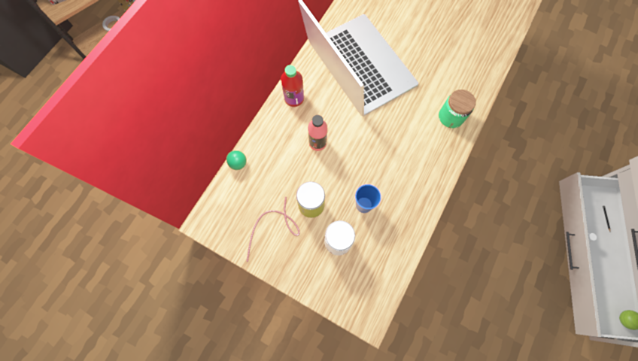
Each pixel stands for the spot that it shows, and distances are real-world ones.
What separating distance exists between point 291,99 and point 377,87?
0.27 metres

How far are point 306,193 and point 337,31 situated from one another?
0.59 meters

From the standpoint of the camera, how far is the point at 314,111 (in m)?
1.14

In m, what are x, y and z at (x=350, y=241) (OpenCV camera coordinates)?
(0.078, 0.149, 0.912)

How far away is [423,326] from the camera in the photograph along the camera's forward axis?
171.4cm

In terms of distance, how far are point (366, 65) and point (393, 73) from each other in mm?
89

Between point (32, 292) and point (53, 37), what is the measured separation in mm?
1400

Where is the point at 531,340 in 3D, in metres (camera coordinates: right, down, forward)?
(0.962, 0.723, 1.696)

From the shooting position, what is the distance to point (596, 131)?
201.0cm

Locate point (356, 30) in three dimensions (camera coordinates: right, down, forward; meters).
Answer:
(0.121, -0.487, 1.217)

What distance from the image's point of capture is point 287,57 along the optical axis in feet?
5.75

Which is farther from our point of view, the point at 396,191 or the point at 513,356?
the point at 513,356

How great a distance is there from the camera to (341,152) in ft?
3.61

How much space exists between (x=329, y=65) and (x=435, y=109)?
347 millimetres

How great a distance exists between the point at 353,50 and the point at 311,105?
0.762ft

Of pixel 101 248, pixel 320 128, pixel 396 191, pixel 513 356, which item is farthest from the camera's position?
pixel 101 248

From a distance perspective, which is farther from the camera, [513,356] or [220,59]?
[513,356]

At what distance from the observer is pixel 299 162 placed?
1.09m

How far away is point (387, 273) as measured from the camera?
3.270 feet

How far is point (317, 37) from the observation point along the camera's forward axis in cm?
106.7

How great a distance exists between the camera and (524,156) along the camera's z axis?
6.446 ft

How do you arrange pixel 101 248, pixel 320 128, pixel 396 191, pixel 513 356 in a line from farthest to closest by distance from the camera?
1. pixel 101 248
2. pixel 513 356
3. pixel 396 191
4. pixel 320 128

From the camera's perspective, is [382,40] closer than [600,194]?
Yes
